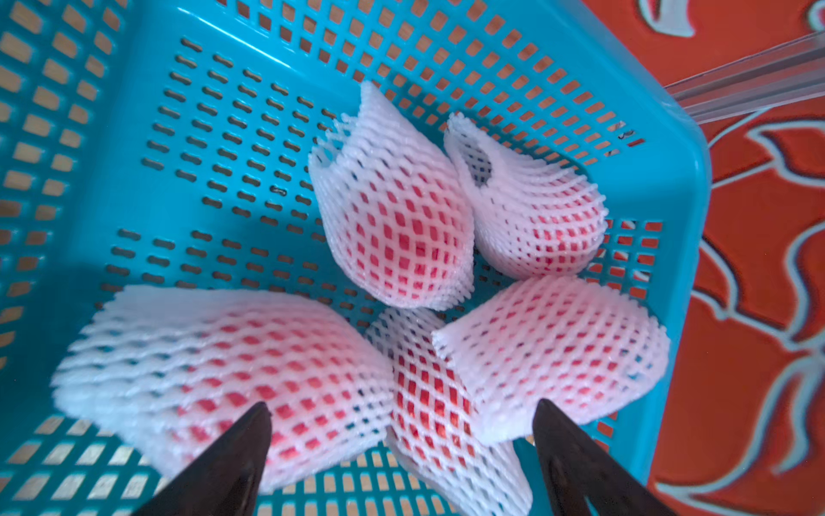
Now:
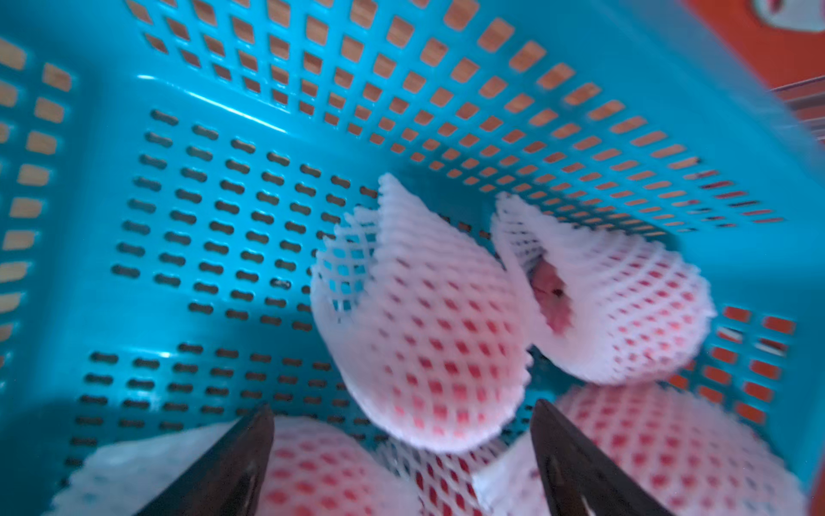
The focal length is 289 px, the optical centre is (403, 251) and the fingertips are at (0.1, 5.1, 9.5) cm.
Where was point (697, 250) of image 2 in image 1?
[600, 177]
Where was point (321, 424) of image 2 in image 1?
[311, 301]
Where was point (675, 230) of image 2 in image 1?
[584, 161]
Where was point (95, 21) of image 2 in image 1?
out of view
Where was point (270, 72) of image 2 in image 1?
[281, 8]
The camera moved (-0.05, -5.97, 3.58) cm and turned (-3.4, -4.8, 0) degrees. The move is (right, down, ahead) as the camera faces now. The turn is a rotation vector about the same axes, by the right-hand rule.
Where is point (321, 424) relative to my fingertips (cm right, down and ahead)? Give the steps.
In image 1: (311, 301)
Lens distortion: small
Corrected for the turn = (311, 301) rotated by (3.4, 4.8, 0) degrees = (338, 283)
Parallax in y = 283 - 424 = -141 px
Pixels from centre = 283 - 251 = 32 px
Depth = (focal length * move down - pixels from centre * move ahead) / parallax = (289 * (-5.97) - 32 * 3.58) / (-141) = (-1725.33 - 114.56) / (-141) = -1839.89 / (-141) = 13.0 cm
Right of the camera ≈ -3.7 cm
Down from the camera ≈ 7.2 cm
Offset = (right, down, depth) - fingertips = (-3.7, 7.2, 13.0) - (0.1, 5.1, 9.5) = (-3.8, 2.1, 3.5) cm
Would the fingertips close on that exact spot? no
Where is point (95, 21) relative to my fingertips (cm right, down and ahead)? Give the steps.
In image 1: out of view, so can't triangulate
Depth ≈ 9.2 cm
Right of the camera ≈ -9.8 cm
Down from the camera ≈ -6.8 cm
Offset = (right, down, depth) - fingertips = (-9.8, -6.8, 9.2) - (0.1, 5.1, 9.5) = (-9.9, -11.9, -0.3) cm
Would the fingertips close on that exact spot? no
